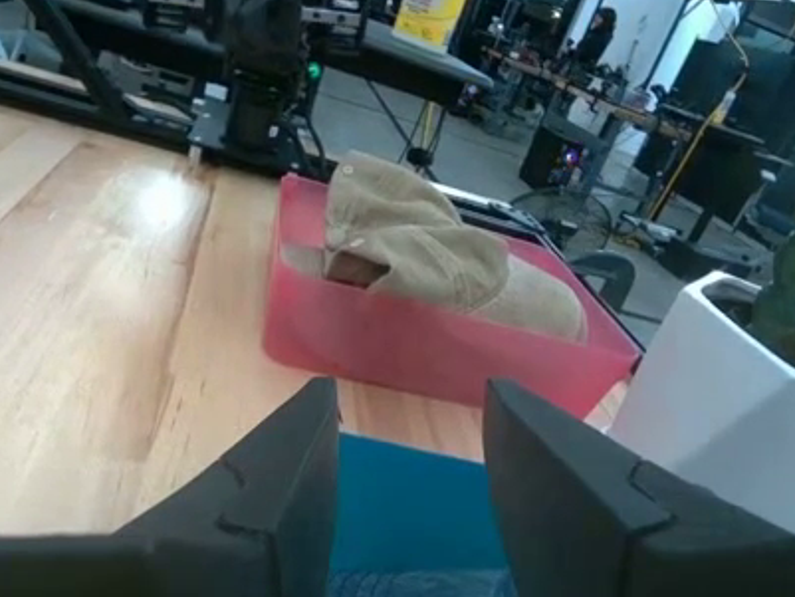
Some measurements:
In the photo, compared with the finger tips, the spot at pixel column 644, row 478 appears lower.
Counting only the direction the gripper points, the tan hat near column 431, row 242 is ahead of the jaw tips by 30.5 centimeters.
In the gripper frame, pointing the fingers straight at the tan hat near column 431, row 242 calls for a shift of 3.6 centimeters to the right and 5.9 centimeters down.
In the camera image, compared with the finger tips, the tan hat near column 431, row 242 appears higher.
